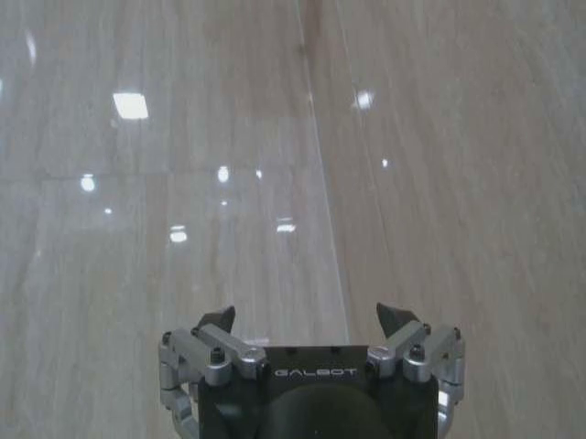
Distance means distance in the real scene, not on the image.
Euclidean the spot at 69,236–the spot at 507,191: 78.4 centimeters
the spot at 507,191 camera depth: 24.9 centimeters
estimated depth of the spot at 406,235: 40.1 centimeters
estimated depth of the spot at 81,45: 79.1 centimeters
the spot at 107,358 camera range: 56.5 centimeters
